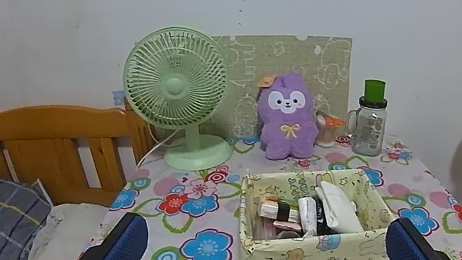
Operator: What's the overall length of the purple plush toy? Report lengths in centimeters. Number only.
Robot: 20.9
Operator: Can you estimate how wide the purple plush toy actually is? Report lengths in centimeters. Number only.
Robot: 13.0
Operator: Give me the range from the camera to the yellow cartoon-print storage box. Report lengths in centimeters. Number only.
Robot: 31.8
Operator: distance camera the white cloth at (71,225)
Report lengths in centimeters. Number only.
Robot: 55.4
